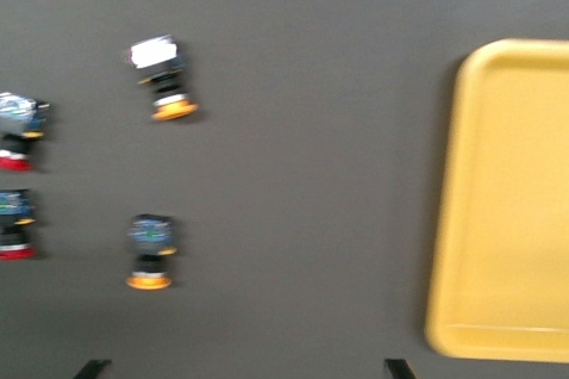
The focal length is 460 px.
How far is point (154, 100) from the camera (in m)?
0.484
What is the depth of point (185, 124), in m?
0.488
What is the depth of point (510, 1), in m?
0.449
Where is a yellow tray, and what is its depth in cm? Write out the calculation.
Location: (541, 280)
Edges: (536, 360), (548, 40)
Apparent span = √((548 - 536)² + (360 - 40)²) = 320 px
Physical span ≈ 33.6 cm
Distance from the camera = focal length × physical span / apparent span = 460 × 33.6 / 320 = 48.3 cm
